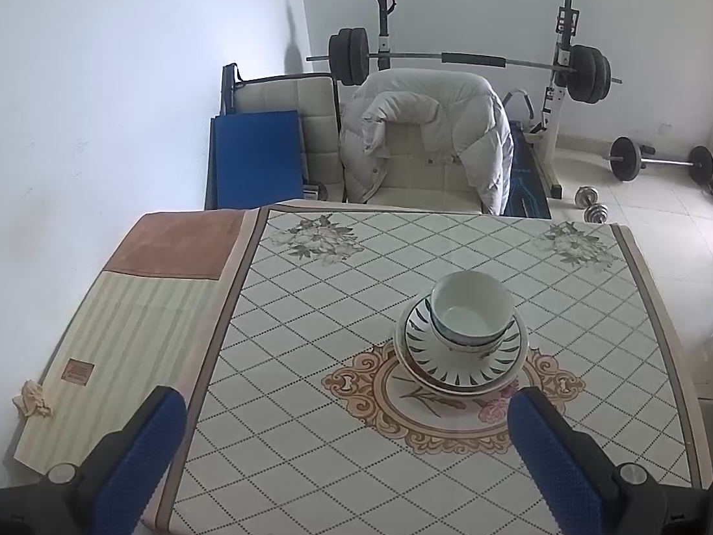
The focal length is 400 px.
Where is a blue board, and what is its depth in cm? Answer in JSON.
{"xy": [257, 149], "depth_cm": 122.9}
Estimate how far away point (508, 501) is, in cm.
41.8
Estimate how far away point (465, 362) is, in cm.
54.7
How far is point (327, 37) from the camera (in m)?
2.065
